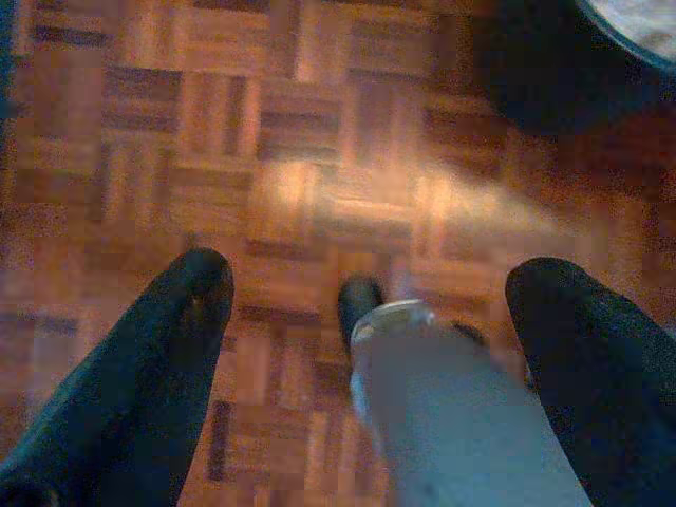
Prompt: How much distance separates the camera from the spot at <654, 269>?
Response: 25.1 inches

Prompt: depth from camera for the spot at <300, 247>
Response: 25.3 inches

Prompt: Length of the straight line joining the spot at <353, 232> and the spot at <654, 269>?
Response: 17.8 inches

Prompt: From where this photo was taken, how far away is the spot at <75, 338>?
Response: 25.4 inches

Prompt: I'd like the distance from the camera to the spot at <401, 114>.
Response: 25.2 inches

Prompt: What's the depth to the spot at <315, 76>?
Response: 25.3 inches

